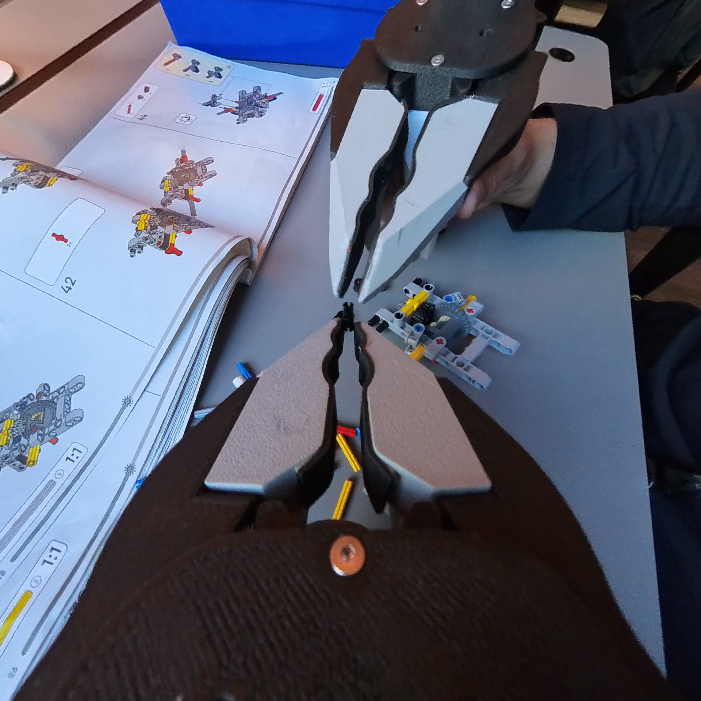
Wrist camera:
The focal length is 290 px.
[request] Find the depth of the point at [428, 484]. (in centimetres) Roughly is fine.
[reply] Approximately 6 cm.
[request] Of the point at [426, 143] and the point at [303, 266], is the latter farther from the camera? (Y/N)
[reply] Y
[request] Could you estimate how far the point at [252, 117] is from the camera (centimetres)? Roughly is fine.
[reply] About 29 cm.
[request] Not the pixel distance, the real one: how far is the point at [428, 484] from the point at [589, 321] (centimetres)? Roughly is fine.
[reply] Somewhere around 24 cm.
